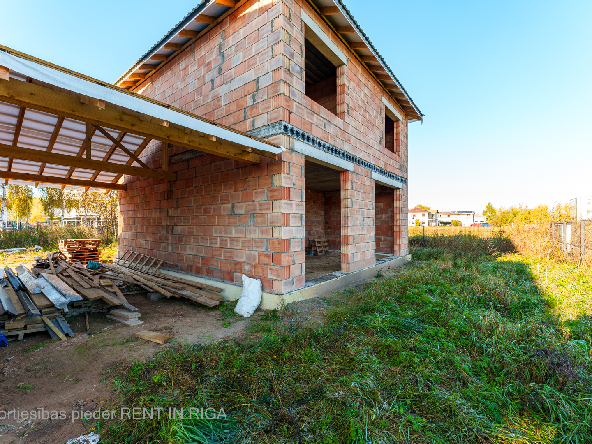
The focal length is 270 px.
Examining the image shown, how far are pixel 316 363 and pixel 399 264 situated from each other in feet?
28.3

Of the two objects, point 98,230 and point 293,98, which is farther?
point 98,230

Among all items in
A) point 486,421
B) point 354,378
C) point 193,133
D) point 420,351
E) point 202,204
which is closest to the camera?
point 486,421

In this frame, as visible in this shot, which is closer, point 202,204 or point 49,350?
point 49,350

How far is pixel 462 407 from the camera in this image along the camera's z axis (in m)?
2.47

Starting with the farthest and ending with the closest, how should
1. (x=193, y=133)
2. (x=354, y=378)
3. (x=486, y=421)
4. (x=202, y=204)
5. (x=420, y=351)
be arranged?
(x=202, y=204)
(x=193, y=133)
(x=420, y=351)
(x=354, y=378)
(x=486, y=421)

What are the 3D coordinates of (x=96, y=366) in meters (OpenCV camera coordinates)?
(-2.51, 1.81, 3.27)

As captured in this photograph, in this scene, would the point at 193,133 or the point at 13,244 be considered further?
the point at 13,244

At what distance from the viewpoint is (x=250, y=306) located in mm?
5184

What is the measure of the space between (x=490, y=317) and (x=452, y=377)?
1.82 meters

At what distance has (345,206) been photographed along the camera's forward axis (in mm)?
7488

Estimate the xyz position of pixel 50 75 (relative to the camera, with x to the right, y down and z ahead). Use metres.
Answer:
(-2.48, -1.49, 2.61)

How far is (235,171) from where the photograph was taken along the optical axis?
591 centimetres

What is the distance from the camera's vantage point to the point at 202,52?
6.79 m

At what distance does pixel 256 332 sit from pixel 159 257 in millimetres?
5187

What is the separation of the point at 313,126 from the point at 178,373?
17.7 feet

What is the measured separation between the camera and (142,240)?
29.0 feet

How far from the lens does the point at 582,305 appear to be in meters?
5.00

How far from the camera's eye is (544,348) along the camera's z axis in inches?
133

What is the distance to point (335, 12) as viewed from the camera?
639 centimetres

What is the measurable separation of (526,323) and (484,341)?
1188 millimetres

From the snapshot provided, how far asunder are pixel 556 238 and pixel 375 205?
24.0 ft

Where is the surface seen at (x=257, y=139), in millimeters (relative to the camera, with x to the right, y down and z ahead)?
(-696, -1457, 4697)
